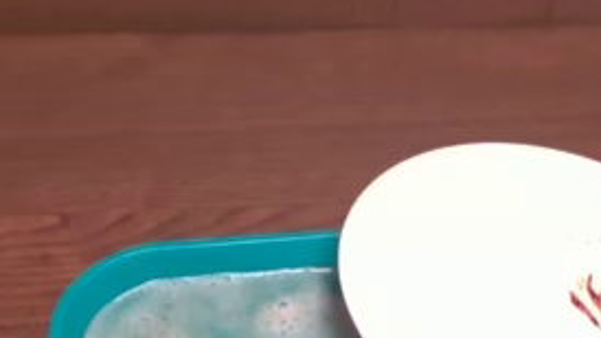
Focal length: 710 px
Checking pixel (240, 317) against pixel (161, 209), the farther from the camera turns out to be pixel (161, 209).
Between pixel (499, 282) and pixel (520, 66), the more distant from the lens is pixel (520, 66).
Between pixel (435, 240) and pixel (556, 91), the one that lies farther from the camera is pixel (556, 91).
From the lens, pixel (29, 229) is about 38.8 cm away.
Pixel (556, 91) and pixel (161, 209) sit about 31.3 cm from each other.
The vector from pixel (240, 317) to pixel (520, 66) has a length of 35.4 cm.
